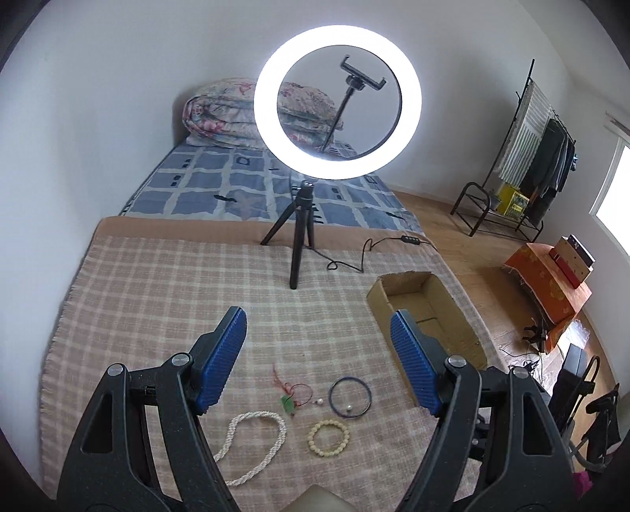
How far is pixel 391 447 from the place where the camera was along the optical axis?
26.4 cm

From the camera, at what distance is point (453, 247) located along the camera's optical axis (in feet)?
4.879

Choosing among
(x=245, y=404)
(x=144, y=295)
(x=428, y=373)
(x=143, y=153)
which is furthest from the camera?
(x=143, y=153)

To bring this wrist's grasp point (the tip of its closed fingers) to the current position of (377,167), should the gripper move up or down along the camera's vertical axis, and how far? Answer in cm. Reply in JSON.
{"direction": "up", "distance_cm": 17.5}

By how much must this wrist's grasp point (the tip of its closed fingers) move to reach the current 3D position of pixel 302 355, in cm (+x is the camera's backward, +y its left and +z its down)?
(-23.4, 2.2, 13.7)

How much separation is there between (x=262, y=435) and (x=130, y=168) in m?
0.760

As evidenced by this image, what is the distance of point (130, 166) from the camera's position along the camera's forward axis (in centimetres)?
54.6

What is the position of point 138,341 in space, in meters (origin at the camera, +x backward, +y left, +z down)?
(-0.289, 0.282, 0.147)

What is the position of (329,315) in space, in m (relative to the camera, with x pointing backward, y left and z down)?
(-0.440, -0.025, 0.124)

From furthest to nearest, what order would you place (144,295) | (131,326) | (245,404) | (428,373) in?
(144,295), (131,326), (245,404), (428,373)

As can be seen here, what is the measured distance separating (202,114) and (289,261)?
0.818 metres

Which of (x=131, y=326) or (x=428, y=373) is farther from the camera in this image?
(x=131, y=326)

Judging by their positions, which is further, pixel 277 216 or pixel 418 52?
pixel 418 52

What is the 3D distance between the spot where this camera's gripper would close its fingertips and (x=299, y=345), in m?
0.279

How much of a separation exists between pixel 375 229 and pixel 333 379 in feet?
1.585

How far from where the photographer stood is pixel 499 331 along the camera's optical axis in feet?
3.141

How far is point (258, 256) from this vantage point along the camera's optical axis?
511mm

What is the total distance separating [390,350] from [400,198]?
65.48 inches

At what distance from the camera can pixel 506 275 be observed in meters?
1.422

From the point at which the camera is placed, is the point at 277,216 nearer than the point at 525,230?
Yes

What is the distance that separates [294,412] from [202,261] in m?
0.334

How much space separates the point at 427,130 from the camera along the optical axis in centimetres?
160.7

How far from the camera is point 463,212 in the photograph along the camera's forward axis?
204.6cm

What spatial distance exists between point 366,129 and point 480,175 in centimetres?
135.8

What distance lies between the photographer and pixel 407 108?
0.316 meters

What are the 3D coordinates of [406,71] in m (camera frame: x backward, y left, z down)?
(-0.270, -0.133, -0.261)

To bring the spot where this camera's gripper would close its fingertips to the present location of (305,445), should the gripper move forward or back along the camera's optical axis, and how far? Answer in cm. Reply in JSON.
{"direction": "forward", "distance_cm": 12.1}
